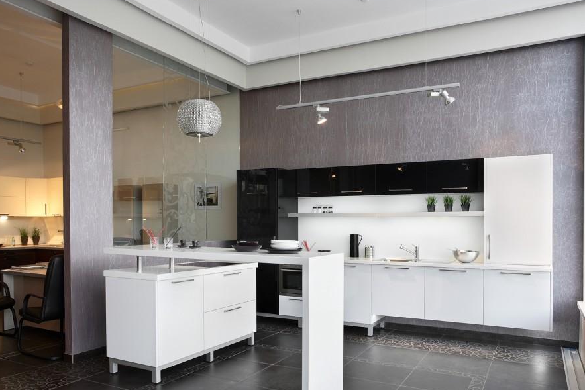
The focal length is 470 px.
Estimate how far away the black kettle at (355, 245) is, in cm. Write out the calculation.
Edge pixels: (356, 233), (355, 257)
Actual size ≈ 31.4 cm
Size in pixels = √((356 − 355)² + (257 − 233)²) = 24 px
Distance from the camera = focal length × actual size / size in pixels = 470 × 31.4 / 24 = 614.9 cm
